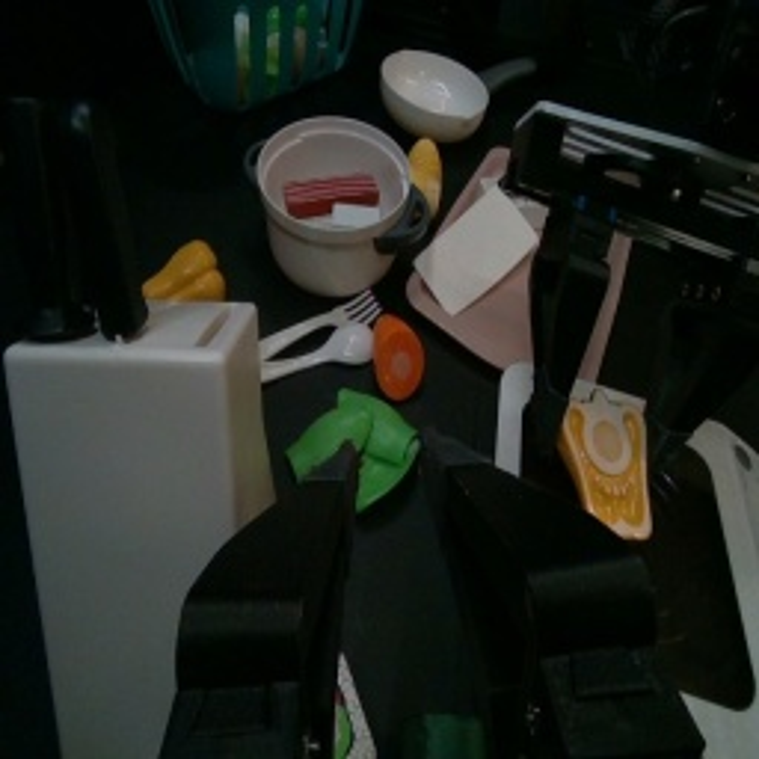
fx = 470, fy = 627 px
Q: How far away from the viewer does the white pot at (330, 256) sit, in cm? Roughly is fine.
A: ~30 centimeters.
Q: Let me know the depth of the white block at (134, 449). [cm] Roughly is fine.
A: ~14 centimeters.
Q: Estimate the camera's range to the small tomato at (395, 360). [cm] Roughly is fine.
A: ~28 centimeters.
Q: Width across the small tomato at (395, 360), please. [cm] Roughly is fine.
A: ~3 centimeters.
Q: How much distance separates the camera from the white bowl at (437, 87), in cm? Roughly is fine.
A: ~45 centimeters.
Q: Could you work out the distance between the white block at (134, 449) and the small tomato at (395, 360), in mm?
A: ~169 millimeters.
